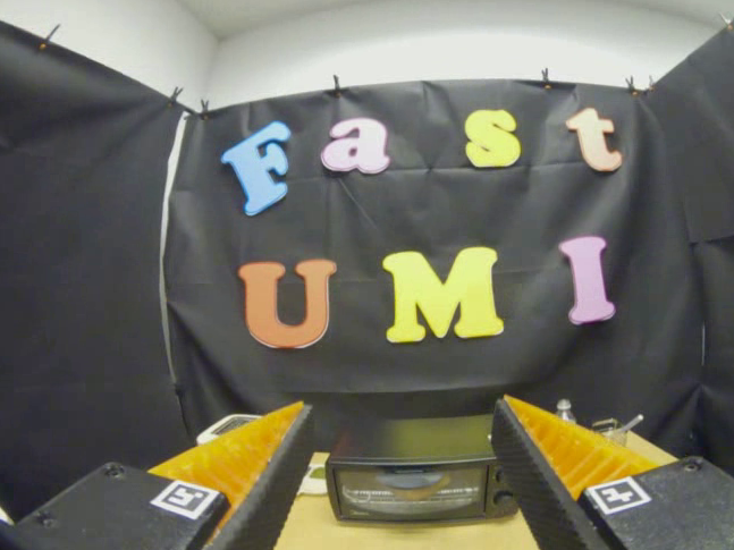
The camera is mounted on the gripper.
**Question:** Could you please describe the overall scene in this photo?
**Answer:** A gripper with two jaws reaches in from the bottom of the view towards a light-coloured table holding an appliance and a few other items. Behind the table, dark fabric is clipped up against pale walls, with large colourful letters attached to it.

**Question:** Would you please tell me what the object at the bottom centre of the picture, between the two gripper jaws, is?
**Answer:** It is a black toaster oven with a glass door.

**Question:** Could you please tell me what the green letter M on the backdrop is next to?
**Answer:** The letter M is actually yellow, and it sits between the letters U and I.

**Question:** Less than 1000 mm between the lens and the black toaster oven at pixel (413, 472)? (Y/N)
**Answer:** Y

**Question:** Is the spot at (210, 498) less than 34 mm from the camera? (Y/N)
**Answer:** N

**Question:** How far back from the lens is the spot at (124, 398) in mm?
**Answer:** 857 mm

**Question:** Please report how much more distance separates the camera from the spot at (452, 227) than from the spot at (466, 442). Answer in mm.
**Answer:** 469 mm

